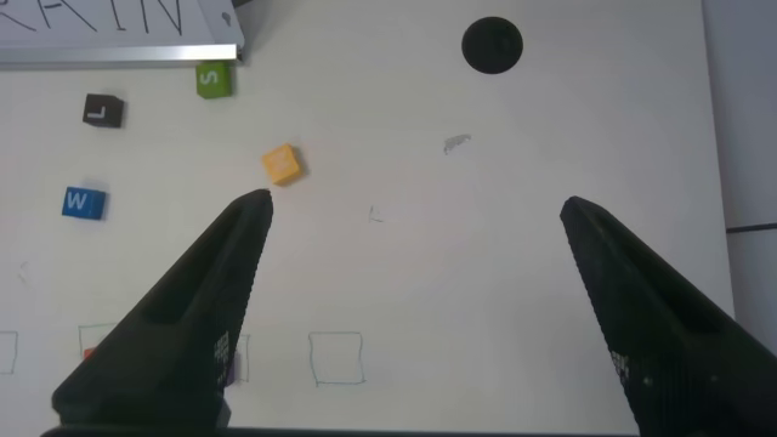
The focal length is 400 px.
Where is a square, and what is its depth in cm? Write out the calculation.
Location: (335, 346)
Endpoints: (335, 332), (338, 384)
Span in the image = √((338 − 335)² + (384 − 332)²) = 52 px
True span ≈ 4.8 cm
Distance = focal length × true span ÷ span in the image = 400 × 4.8 ÷ 52 = 36.9 cm
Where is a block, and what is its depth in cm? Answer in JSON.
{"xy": [85, 200], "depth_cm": 38.3}
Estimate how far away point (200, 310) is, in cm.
8.3
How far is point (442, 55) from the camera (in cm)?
38.6
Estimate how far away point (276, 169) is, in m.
0.37
